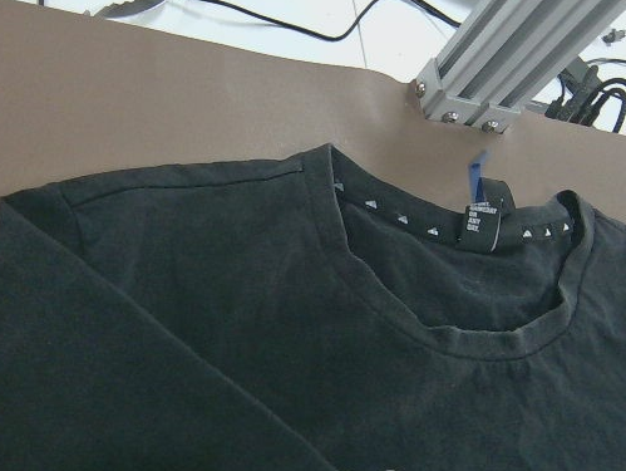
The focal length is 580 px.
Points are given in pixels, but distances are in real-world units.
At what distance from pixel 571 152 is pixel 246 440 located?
0.323 meters

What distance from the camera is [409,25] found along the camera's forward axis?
23.70 inches

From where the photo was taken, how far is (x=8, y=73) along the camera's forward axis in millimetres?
281

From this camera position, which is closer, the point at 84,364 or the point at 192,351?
the point at 84,364

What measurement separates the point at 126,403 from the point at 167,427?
0.019 metres

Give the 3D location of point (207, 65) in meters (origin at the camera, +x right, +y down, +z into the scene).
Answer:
(-0.059, -0.095, 0.331)

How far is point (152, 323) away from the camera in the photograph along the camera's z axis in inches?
9.72

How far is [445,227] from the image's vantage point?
341 millimetres

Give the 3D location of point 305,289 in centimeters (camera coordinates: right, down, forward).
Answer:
(-0.4, 2.6, 28.2)

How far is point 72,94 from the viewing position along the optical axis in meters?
0.289

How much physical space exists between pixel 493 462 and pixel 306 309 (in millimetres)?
117

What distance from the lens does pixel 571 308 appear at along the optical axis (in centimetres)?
34.2

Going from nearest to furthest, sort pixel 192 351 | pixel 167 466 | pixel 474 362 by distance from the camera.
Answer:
pixel 167 466, pixel 192 351, pixel 474 362

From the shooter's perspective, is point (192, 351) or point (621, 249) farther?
point (621, 249)

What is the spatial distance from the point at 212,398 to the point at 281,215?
0.324 feet

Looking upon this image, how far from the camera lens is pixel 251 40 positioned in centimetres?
50.6

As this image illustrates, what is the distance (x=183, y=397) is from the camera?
0.237 meters

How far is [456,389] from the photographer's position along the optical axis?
0.286 meters

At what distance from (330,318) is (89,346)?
10.8cm

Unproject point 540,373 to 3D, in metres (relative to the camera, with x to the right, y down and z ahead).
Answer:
(0.124, 0.075, 0.313)

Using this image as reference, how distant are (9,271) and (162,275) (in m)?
0.060

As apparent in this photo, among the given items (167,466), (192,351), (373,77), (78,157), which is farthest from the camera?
(373,77)
